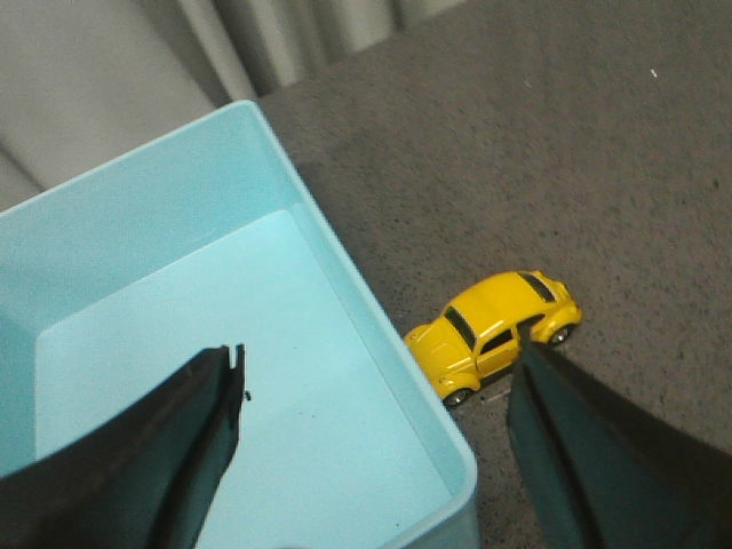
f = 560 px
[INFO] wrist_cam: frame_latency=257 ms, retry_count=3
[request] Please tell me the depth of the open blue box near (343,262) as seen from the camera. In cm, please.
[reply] 26.7 centimetres.
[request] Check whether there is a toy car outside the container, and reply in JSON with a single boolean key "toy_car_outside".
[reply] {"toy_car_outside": true}
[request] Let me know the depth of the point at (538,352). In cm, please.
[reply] 10.2 centimetres.
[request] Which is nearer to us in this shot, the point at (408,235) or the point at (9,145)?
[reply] The point at (408,235).
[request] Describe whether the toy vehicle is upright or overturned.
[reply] The toy vehicle is upright on its wheels.
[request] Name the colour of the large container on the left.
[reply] The container is light blue.
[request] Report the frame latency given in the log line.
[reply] 257 ms
